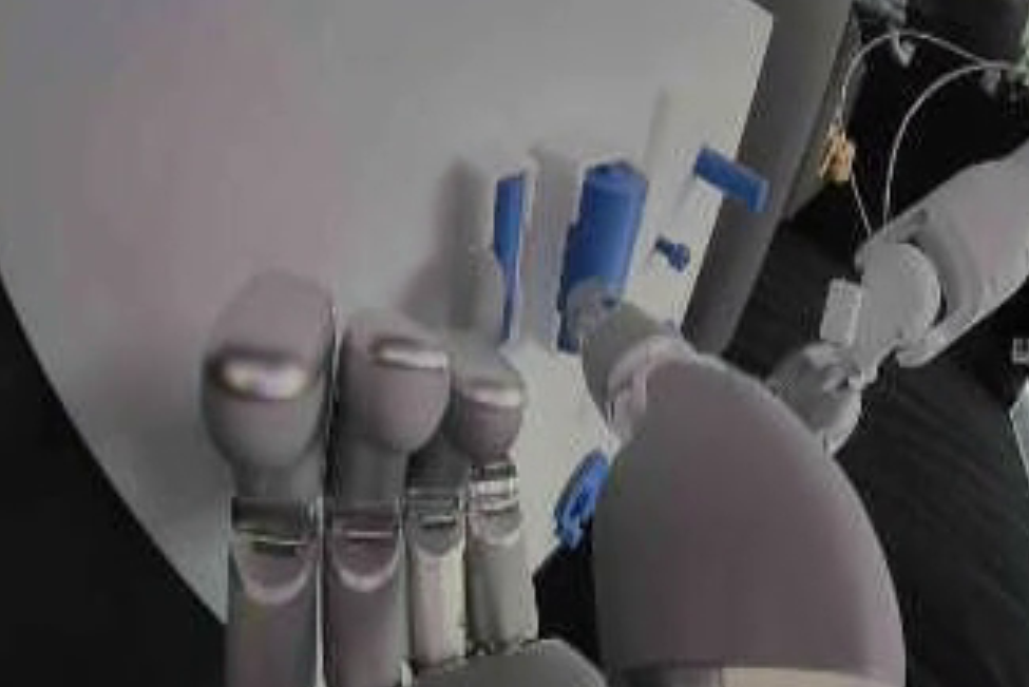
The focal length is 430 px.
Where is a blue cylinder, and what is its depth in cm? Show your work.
Location: (599, 245)
Opposite edges: (564, 249), (628, 264)
Size in pixels = sqrt((628 - 564)**2 + (264 - 249)**2) = 66 px
True size ~ 2.4 cm
Depth = focal length * true size / size in pixels = 430 * 2.4 / 66 = 15.6 cm
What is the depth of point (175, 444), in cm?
8.5
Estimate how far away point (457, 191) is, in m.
0.122
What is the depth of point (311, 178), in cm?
8.6
